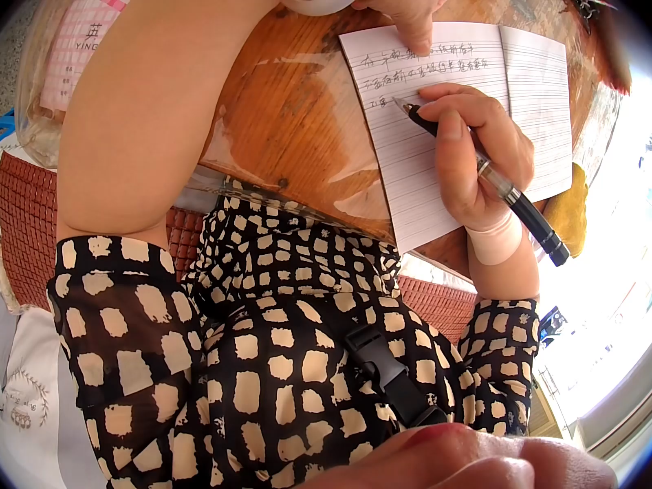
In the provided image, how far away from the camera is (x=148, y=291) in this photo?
11.0cm

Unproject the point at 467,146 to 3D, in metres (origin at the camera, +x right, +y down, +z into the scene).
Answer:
(0.071, -0.049, 0.104)

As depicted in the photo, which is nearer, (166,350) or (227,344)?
(166,350)

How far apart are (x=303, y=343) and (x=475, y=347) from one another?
0.196 m

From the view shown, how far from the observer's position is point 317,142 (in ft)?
0.515

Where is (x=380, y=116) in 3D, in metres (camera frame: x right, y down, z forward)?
(0.038, -0.086, 0.150)

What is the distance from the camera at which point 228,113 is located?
0.131 meters

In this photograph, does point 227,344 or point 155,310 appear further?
point 227,344

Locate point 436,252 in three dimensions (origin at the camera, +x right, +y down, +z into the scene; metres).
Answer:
(0.117, 0.008, 0.246)

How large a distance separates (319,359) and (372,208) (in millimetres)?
125

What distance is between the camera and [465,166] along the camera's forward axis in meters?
0.107

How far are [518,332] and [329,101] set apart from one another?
28.8cm

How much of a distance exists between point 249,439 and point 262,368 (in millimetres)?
50

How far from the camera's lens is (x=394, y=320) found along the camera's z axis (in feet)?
0.705

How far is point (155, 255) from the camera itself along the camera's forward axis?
0.131 meters

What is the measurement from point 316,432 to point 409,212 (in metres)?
0.180

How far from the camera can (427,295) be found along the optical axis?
68.7 cm

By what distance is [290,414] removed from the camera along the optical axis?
13.7cm

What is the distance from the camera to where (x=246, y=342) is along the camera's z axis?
0.154m

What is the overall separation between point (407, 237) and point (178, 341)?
0.653 ft
